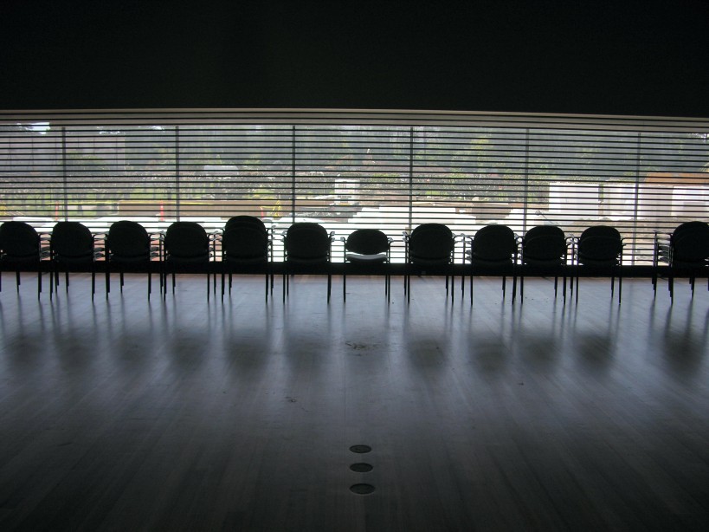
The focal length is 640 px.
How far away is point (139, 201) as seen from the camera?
403 inches

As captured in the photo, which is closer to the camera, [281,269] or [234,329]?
[234,329]

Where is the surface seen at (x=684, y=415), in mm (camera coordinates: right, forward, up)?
(2160, 4199, -978)

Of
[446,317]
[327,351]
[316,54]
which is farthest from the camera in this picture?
[316,54]

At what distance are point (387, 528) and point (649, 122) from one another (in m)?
9.09

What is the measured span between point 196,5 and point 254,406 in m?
7.13

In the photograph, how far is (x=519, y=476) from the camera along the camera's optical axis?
3.29 m

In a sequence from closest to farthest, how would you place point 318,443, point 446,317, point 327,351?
point 318,443, point 327,351, point 446,317

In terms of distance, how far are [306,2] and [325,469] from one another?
771 centimetres

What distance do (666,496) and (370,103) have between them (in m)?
7.27

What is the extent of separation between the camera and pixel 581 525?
2811mm

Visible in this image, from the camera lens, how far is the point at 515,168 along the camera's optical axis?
10172 millimetres

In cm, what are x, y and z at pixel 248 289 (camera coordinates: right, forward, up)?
(-148, 898, -33)

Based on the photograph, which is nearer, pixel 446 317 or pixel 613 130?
pixel 446 317

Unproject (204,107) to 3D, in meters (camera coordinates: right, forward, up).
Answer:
(-2.20, 9.41, 2.33)

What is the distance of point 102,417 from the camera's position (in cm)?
407

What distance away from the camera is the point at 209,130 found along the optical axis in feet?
33.2

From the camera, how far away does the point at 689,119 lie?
968cm

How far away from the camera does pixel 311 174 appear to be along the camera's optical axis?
33.3ft

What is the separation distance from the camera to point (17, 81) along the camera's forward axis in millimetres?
9477

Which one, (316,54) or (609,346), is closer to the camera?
(609,346)

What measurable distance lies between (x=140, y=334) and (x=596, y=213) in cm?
731

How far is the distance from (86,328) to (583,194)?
760cm
